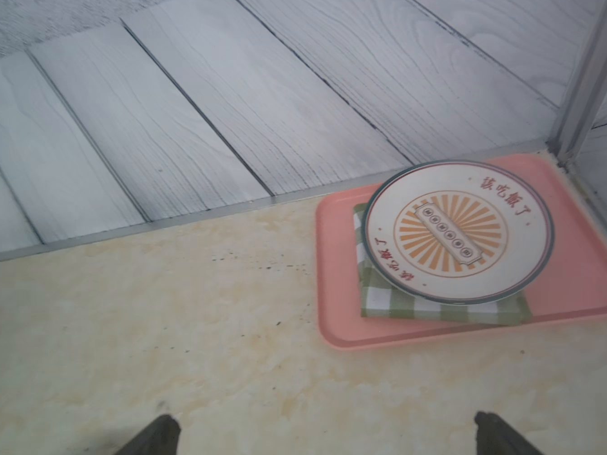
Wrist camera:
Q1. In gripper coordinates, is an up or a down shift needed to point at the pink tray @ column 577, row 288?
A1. Down

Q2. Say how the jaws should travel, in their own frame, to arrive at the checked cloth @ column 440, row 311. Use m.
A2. Right: 0.105 meters, then down: 0.094 meters, then forward: 0.174 meters

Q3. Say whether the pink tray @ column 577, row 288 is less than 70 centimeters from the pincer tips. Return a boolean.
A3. True

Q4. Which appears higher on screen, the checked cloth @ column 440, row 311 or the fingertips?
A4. The checked cloth @ column 440, row 311

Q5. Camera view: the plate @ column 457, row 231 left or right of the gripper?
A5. Right

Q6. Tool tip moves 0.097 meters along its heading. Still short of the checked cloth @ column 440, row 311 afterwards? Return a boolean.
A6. True

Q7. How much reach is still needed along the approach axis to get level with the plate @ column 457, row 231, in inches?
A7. 9.6 inches

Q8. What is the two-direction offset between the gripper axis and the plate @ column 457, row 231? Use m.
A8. Right: 0.138 meters, then down: 0.046 meters

